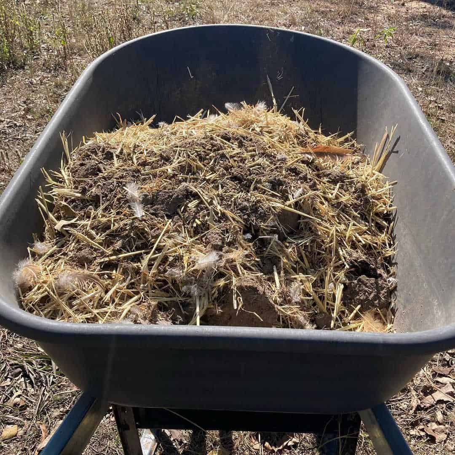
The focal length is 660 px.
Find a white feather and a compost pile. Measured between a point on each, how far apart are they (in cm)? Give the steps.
White feather: at (134, 199), depth ≈ 106.9 cm
Compost pile: at (216, 228), depth ≈ 102.7 cm
Gap across the image ≈ 14.1 cm
Depth gap = 106.9 - 102.7 = 4.2 cm
Distance = sqrt(gap across the image^2 + depth gap^2) = sqrt(14.1^2 + 4.2^2) = 14.7 cm
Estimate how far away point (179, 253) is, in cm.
100.4
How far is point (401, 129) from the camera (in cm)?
114.7
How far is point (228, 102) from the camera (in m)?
1.467
